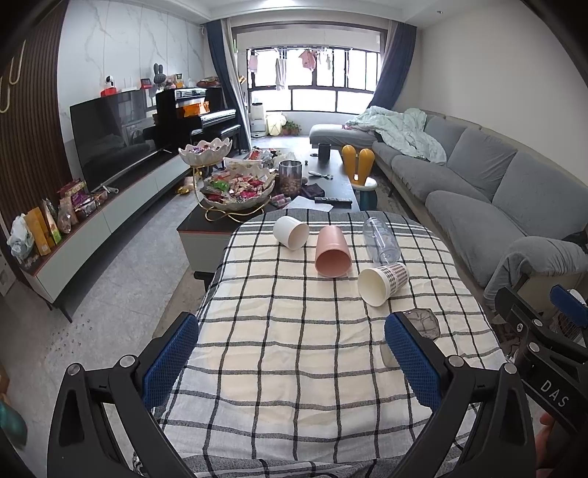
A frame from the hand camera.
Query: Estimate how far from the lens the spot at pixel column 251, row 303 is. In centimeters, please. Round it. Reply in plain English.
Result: Along the camera's viewing axis, the spot at pixel column 251, row 303 is 41 centimeters out.
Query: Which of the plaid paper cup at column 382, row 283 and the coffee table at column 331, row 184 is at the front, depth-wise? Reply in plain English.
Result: Out of the plaid paper cup at column 382, row 283 and the coffee table at column 331, row 184, closest to the camera is the plaid paper cup.
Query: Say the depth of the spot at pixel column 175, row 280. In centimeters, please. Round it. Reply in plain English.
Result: The z-distance from the camera to the spot at pixel column 175, row 280 is 114 centimeters.
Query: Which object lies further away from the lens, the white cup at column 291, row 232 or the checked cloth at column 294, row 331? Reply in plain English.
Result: Given the white cup at column 291, row 232 and the checked cloth at column 294, row 331, the farther one from the lens is the white cup.
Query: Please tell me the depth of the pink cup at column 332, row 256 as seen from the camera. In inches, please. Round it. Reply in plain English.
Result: From where the picture was taken, the pink cup at column 332, row 256 is about 18 inches away.
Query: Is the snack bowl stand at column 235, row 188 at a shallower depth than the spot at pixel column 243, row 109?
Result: yep
